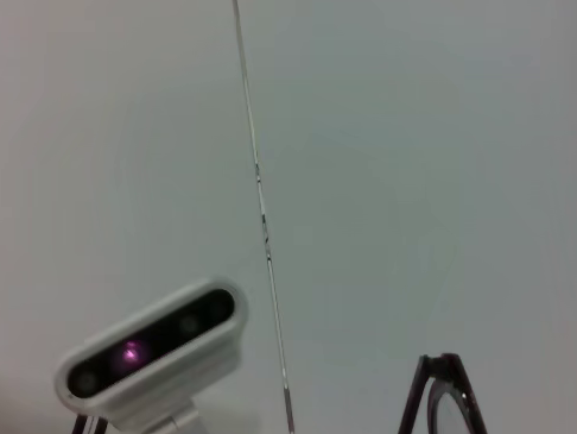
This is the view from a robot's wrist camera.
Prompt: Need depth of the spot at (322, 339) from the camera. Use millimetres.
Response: ~747 mm

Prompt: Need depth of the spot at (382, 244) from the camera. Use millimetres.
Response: ~748 mm

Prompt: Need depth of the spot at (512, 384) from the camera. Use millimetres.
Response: ~765 mm

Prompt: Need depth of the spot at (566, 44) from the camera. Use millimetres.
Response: ~752 mm

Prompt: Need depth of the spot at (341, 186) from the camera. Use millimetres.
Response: ~742 mm

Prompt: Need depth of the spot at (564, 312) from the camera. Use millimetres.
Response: ~768 mm

